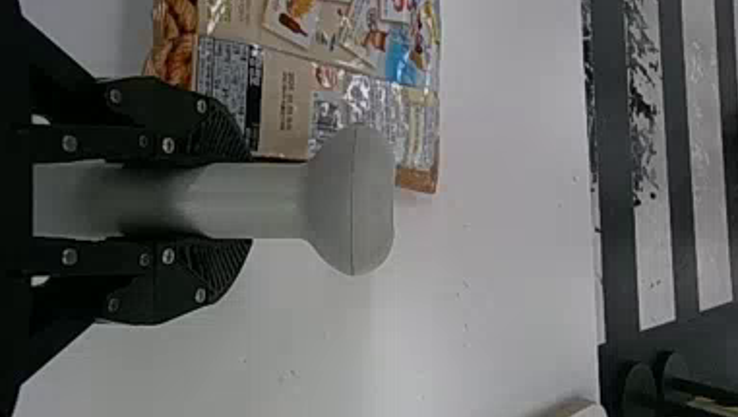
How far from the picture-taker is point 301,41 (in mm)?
252

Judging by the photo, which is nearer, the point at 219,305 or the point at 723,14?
the point at 219,305

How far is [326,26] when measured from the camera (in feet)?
0.854

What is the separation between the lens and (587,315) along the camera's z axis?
47.8cm

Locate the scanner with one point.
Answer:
(349, 200)

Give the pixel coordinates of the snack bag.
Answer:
(295, 63)

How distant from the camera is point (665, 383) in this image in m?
2.085

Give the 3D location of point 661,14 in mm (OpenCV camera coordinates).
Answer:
(1705, -1132, 2343)

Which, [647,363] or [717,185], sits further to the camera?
[717,185]

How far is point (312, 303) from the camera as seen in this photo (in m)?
0.298

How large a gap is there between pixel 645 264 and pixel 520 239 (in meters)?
2.117

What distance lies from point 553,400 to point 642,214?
206.0 centimetres

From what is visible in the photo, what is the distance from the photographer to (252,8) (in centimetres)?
23.6

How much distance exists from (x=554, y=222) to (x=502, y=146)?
111 millimetres

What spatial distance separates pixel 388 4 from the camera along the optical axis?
0.286 m

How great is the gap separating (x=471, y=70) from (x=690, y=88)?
2916mm

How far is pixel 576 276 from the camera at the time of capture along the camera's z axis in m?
0.469

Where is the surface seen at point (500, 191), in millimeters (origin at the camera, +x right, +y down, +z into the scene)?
(129, -17, 408)

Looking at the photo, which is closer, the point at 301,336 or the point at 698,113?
the point at 301,336
